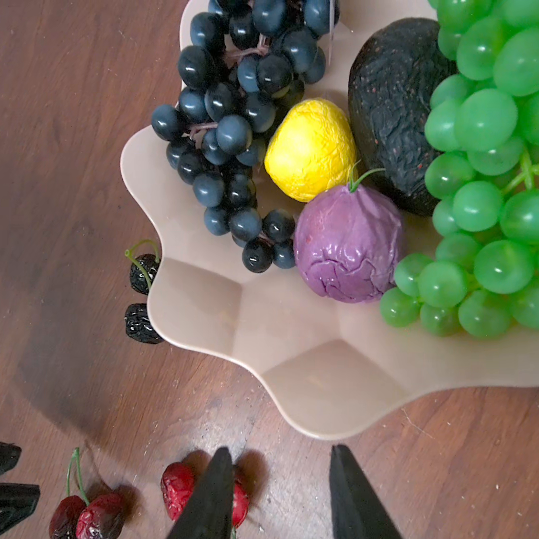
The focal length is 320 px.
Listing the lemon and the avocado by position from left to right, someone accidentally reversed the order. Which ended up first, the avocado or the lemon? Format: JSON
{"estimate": "the avocado"}

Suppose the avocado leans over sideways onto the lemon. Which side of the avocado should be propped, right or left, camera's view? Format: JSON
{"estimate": "left"}

